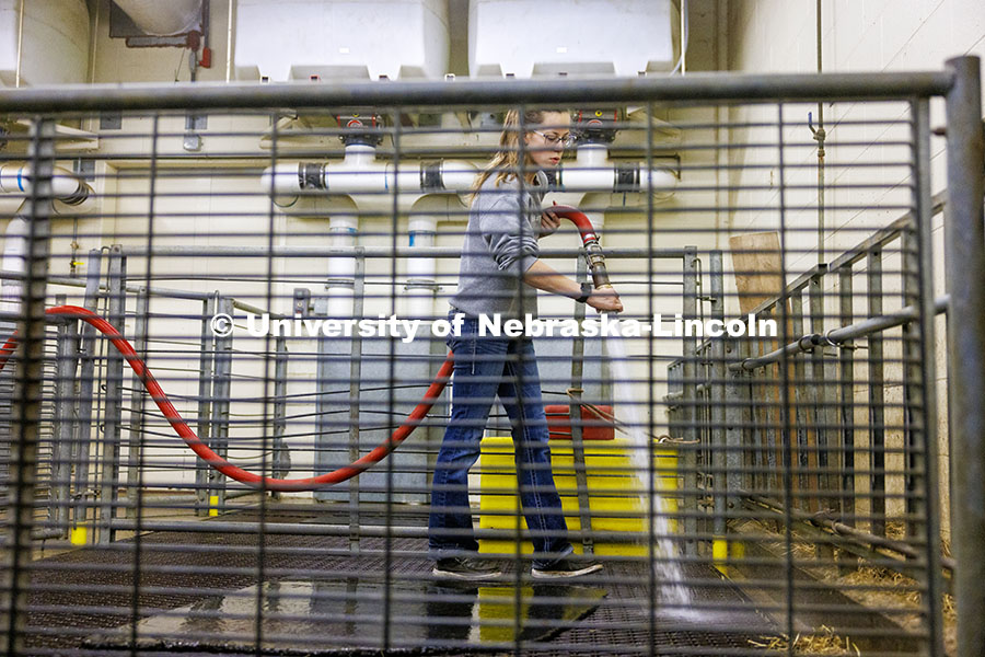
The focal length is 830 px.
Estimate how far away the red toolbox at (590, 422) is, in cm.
369.3
